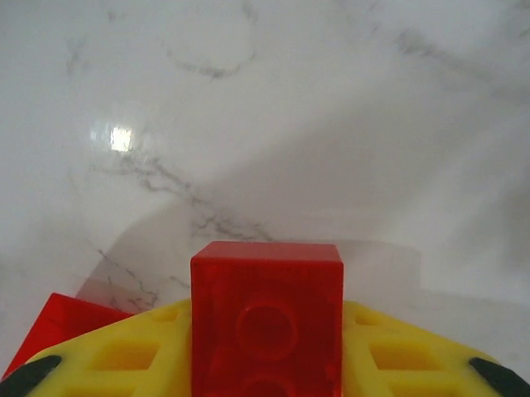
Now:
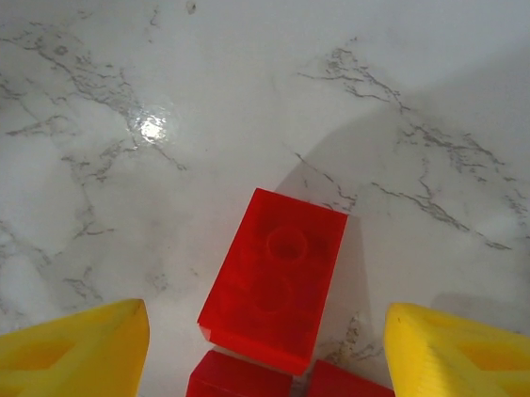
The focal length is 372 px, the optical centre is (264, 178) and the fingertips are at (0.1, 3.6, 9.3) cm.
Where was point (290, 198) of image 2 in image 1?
[83, 302]
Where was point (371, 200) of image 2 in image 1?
[171, 294]
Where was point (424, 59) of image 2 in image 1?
[210, 150]
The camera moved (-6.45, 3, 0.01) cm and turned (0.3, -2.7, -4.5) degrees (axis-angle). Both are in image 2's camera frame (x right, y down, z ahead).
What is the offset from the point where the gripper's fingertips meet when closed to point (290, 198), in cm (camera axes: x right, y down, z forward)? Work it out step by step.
Same point in image 1: (83, 302)
Lens distortion: small
Corrected for the turn = (83, 302) rotated by (-0.3, 2.7, 4.5) degrees = (95, 288)
Disparity in x = 95 - 290 = -195 px
Pixels from centre = 95 - 264 = -169 px
Depth = (focal length * move right - pixels from centre * move ahead) / disparity = (372 * (-6.45) - (-169) * 0.01) / (-195) = (-2399.4 - (-1.69)) / (-195) = -2397.71 / (-195) = 12.3 cm
Right of the camera = (x - centre x) * depth / focal length = (290 - 264) * 12.3 / 372 = 0.9 cm
Down from the camera = (y - centre y) * depth / focal length = (198 - 178) * 12.3 / 372 = 0.7 cm
Offset = (right, down, depth) - fingertips = (0.9, 0.7, 12.3) - (0.1, 3.6, 9.3) = (0.8, -2.9, 3.0) cm
If I closed now, would that point be between the fingertips? no
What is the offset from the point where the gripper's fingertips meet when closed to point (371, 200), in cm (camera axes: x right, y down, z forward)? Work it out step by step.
Same point in image 1: (171, 294)
Lens distortion: small
Corrected for the turn = (171, 294) rotated by (-0.3, 2.7, 4.5) degrees = (181, 288)
Disparity in x = 181 - 371 = -190 px
Pixels from centre = 181 - 264 = -83 px
Depth = (focal length * move right - pixels from centre * move ahead) / disparity = (372 * (-6.45) - (-83) * 0.01) / (-190) = (-2399.4 - (-0.83)) / (-190) = -2398.57 / (-190) = 12.6 cm
Right of the camera = (x - centre x) * depth / focal length = (371 - 264) * 12.6 / 372 = 3.6 cm
Down from the camera = (y - centre y) * depth / focal length = (200 - 178) * 12.6 / 372 = 0.7 cm
Offset = (right, down, depth) - fingertips = (3.6, 0.7, 12.6) - (0.1, 3.6, 9.3) = (3.5, -2.9, 3.3) cm
If I closed now, would that point be between the fingertips? no
